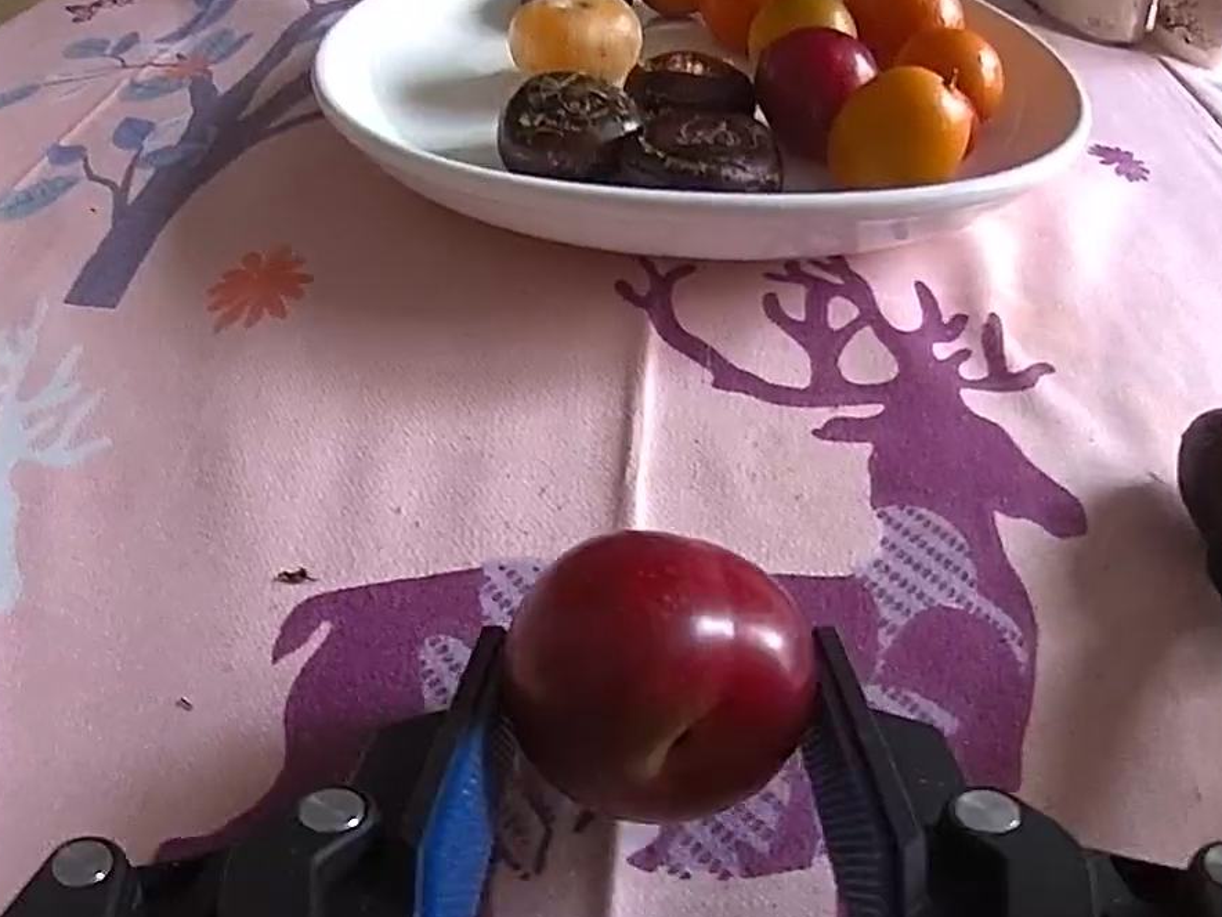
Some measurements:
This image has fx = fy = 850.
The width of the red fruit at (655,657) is 3.8 cm.
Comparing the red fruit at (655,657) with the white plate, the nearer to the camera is the red fruit.
